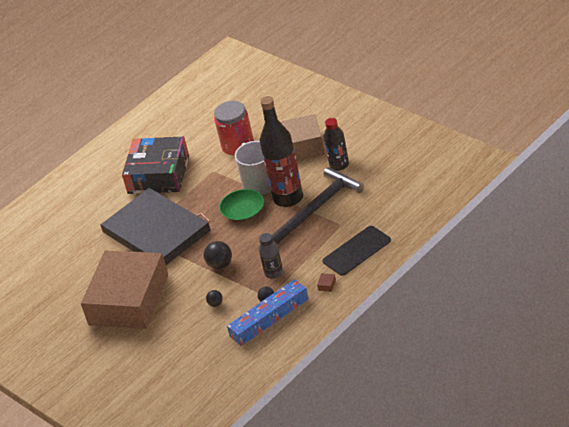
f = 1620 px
Q: How much is the distance from the bottle located at column 279, row 158 to the box located at column 156, row 226? Roughly is fine.
A: 0.3 metres
Q: Could you tell me how far apart the phone located at column 356, row 250 and point column 508, row 354 really are? Roughly is fine.
A: 0.4 metres
Q: How far does the bottle located at column 279, row 158 lie from the point of view of this shot? Roughly is fine.
A: 3.8 metres
Q: Which one is farther, camera-wise: point column 276, row 4 or point column 508, row 354?
A: point column 276, row 4
Q: Given the phone located at column 356, row 250 and point column 229, row 0, return the one closer to the camera.
A: the phone located at column 356, row 250
Q: How far back from the lens is the box located at column 156, row 226? Roughly is fine.
A: 3.9 metres
